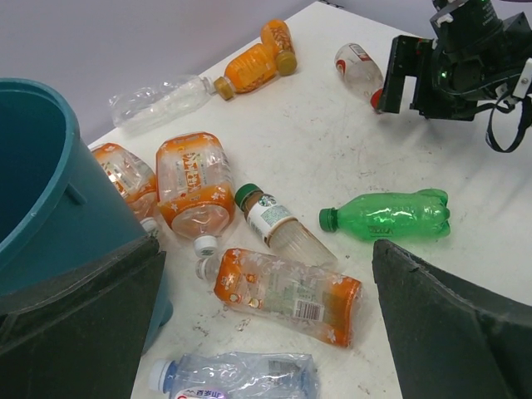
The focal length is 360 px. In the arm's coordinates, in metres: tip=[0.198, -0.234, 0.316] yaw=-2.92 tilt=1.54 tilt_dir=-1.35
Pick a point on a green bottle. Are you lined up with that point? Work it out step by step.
Green bottle: pixel (383, 215)
Going straight down, the gripper lands at: (305, 383)
Error right in the image ~ 0.105 m
Error up in the image ~ 0.180 m
Image right, in the arm's axes = (cos(yaw), sin(yaw)) = (cos(-2.92), sin(-2.92)) = (-0.976, -0.220)
Image up, in the arm's axes = (-sin(yaw), cos(yaw)) = (0.220, -0.976)
Move = error right * image right + error up * image up = 0.105 * (-0.976, -0.220) + 0.180 * (0.220, -0.976) = (-0.063, -0.199) m
Goal = tip + move = (0.198, -0.234) + (-0.063, -0.199) = (0.135, -0.433) m
Distance to move = sqrt((-0.063)**2 + (-0.199)**2) = 0.209 m
Lined up (within 0.02 m)? 0.209 >= 0.02, so no
